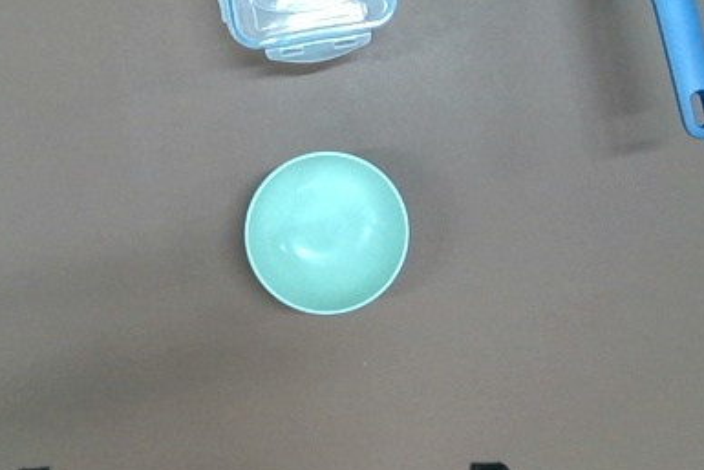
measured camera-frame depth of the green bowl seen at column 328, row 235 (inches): 24.5
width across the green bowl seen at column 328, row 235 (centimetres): 13.8
